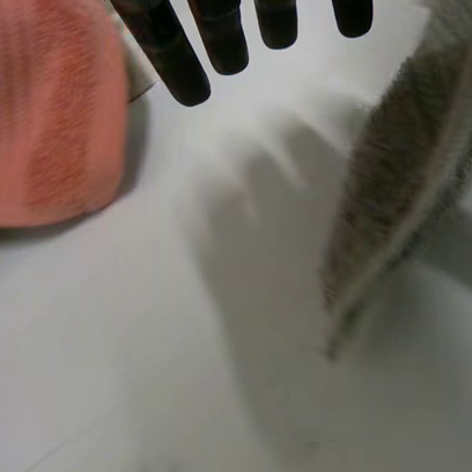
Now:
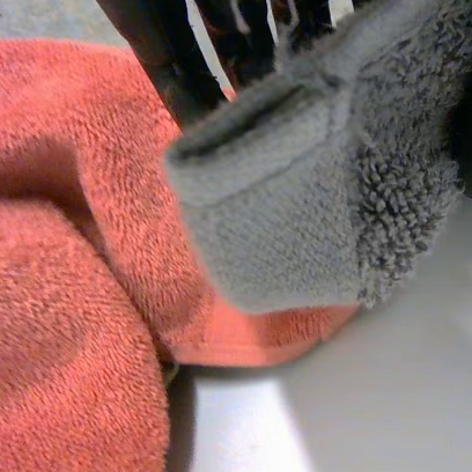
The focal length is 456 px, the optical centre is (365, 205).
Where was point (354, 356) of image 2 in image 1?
[105, 225]
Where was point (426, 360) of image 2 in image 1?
[159, 227]
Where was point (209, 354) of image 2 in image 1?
out of view
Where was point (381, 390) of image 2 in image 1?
[117, 250]
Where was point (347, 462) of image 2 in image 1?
[74, 302]
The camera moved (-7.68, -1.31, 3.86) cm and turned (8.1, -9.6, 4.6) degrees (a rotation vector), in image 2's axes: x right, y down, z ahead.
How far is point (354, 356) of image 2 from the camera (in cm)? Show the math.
Same point in image 1: (105, 225)
Lens distortion: small
With the camera's turn undone = (105, 225) rotated by (-8.1, 9.6, -4.6) degrees = (199, 303)
Shift in x = 199 - 354 = -155 px
Pixels from centre = 199 - 365 = -166 px
Depth = (focal length × move right - pixels from centre × move ahead) / shift = (456 × (-7.68) - (-166) × 3.86) / (-155) = (-3502.08 - (-640.76)) / (-155) = -2861.32 / (-155) = 18.5 cm
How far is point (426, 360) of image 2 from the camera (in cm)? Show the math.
Same point in image 1: (159, 227)
Lens distortion: small
With the camera's turn undone = (159, 227) rotated by (-8.1, 9.6, -4.6) degrees = (247, 302)
Shift in x = 247 - 426 = -179 px
Pixels from centre = 247 - 365 = -118 px
Depth = (focal length × move right - pixels from centre × move ahead) / shift = (456 × (-7.68) - (-118) × 3.86) / (-179) = (-3502.08 - (-455.48)) / (-179) = -3046.6 / (-179) = 17.0 cm
